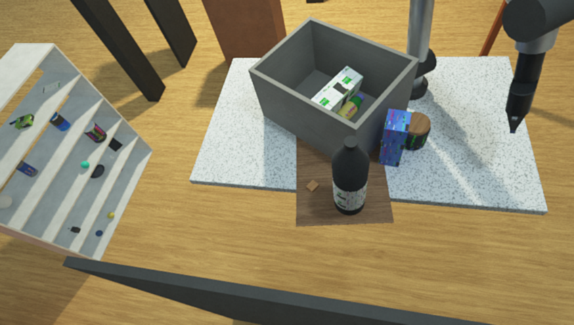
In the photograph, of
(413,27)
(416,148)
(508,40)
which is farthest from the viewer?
(508,40)

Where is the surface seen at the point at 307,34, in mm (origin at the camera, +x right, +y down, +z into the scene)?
(71, -438, 1080)

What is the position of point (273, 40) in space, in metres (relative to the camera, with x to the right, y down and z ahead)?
(-0.098, -0.861, 2.216)

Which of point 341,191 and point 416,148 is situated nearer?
point 341,191

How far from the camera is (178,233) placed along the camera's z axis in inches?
74.02

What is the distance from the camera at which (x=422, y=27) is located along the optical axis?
88.7 centimetres

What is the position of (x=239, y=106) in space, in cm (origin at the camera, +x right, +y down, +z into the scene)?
(-18.2, -21.3, 119.7)

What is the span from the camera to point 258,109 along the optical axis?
3.853ft

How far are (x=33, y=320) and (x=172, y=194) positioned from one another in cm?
98.5

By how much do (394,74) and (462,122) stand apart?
27.5cm

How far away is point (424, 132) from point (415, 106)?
0.649 feet

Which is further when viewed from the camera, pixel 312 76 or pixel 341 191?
pixel 312 76

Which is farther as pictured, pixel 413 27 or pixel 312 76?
pixel 312 76

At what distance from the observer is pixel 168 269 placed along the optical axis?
177.2 cm

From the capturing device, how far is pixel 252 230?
5.954ft

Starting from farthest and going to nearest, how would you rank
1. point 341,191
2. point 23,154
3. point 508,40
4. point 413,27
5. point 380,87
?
point 508,40 → point 23,154 → point 380,87 → point 413,27 → point 341,191

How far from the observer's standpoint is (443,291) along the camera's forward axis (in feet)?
4.933

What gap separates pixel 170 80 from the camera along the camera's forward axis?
2.612m

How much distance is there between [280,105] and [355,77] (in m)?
0.256

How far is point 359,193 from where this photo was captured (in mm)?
791

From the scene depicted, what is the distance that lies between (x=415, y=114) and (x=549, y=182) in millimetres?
1302

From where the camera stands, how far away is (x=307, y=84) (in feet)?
3.919

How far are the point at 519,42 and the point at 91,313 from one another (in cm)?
215.1
